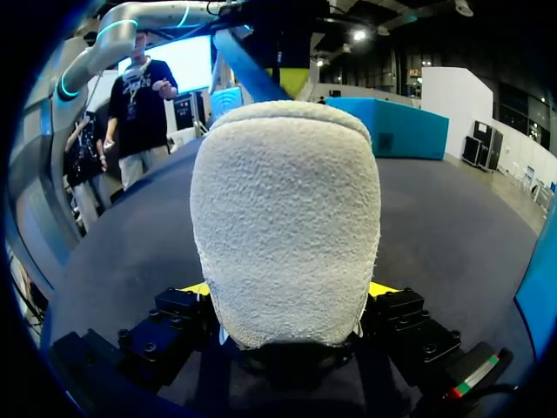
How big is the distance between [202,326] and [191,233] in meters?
0.148

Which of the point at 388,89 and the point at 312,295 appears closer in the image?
the point at 312,295

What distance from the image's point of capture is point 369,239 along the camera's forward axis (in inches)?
2.24

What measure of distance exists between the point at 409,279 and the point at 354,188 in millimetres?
129

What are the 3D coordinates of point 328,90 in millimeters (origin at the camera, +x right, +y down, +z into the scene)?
(1302, -4262, 5166)

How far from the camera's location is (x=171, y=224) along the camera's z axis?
209mm

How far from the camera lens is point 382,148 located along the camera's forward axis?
38.0 cm

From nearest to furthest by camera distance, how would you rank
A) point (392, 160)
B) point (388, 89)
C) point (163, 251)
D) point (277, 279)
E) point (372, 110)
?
1. point (277, 279)
2. point (163, 251)
3. point (372, 110)
4. point (392, 160)
5. point (388, 89)

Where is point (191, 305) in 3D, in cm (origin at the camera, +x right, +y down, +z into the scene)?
(-4.2, 3.9, 6.2)

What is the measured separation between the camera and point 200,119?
11.902 feet

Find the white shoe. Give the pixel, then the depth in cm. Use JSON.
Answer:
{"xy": [287, 219], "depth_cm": 5.2}

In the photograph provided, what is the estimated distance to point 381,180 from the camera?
0.940 ft

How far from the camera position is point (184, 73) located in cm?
118.2

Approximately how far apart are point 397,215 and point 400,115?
29.8 cm

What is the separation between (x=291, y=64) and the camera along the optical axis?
0.093 metres

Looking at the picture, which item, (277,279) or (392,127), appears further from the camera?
(392,127)

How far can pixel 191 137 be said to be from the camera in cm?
348.8

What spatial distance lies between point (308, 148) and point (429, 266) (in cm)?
16.8
